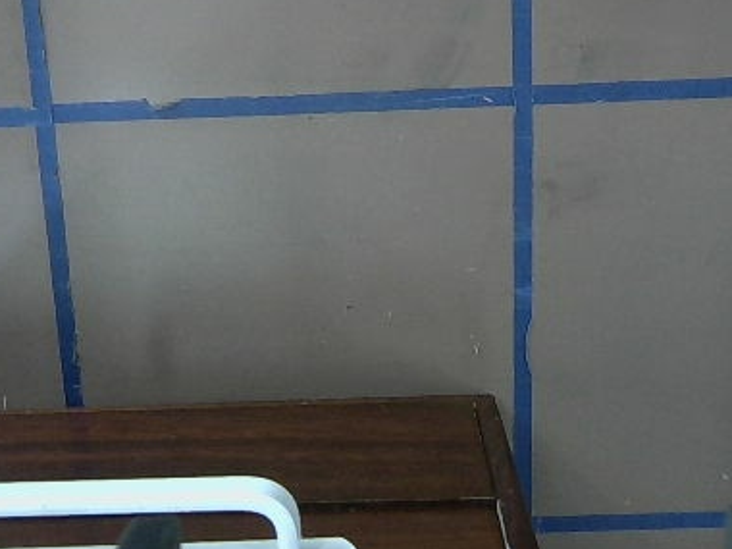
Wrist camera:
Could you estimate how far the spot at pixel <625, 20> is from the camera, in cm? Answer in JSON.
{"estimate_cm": 42.9}

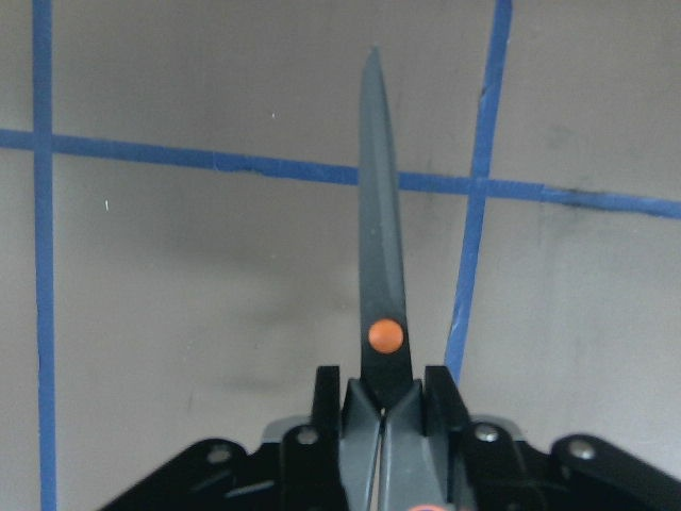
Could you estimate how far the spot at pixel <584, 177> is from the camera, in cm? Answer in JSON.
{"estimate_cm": 27.6}

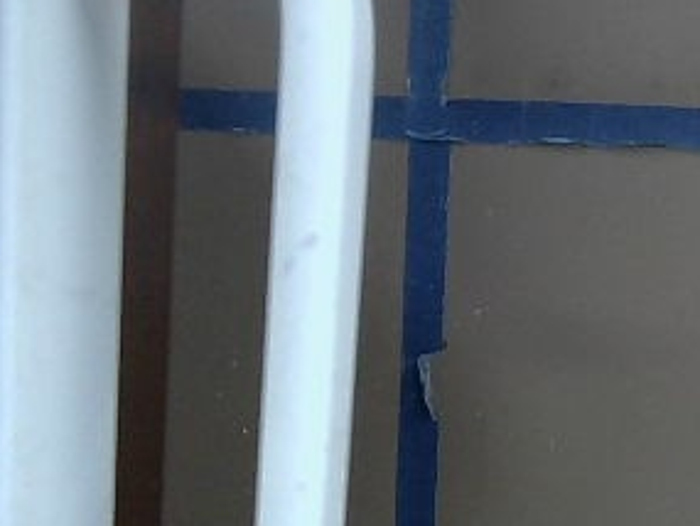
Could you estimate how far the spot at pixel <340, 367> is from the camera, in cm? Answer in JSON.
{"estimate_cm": 12.6}

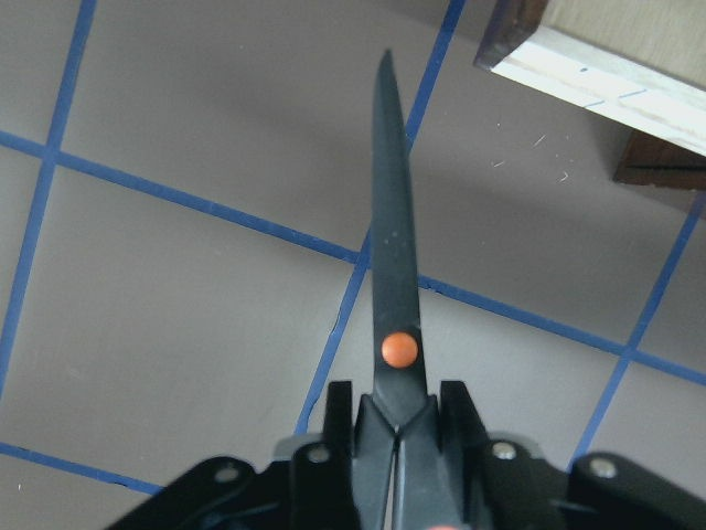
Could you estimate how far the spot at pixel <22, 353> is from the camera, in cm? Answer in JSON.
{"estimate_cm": 39.7}

